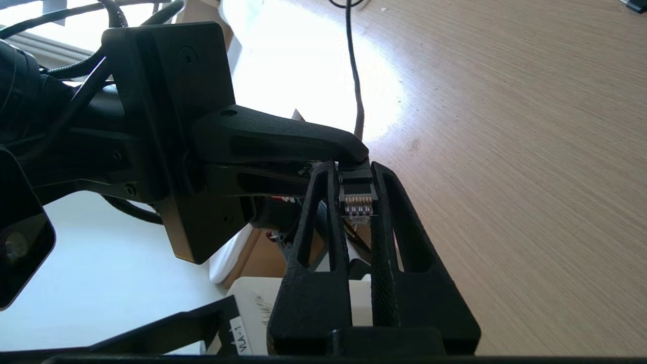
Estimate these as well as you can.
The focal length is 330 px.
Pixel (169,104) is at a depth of 5.6 in.
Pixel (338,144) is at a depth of 5.2 in.
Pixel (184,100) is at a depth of 5.8 in.
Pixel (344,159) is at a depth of 5.3 in.
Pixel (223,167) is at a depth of 5.9 in.
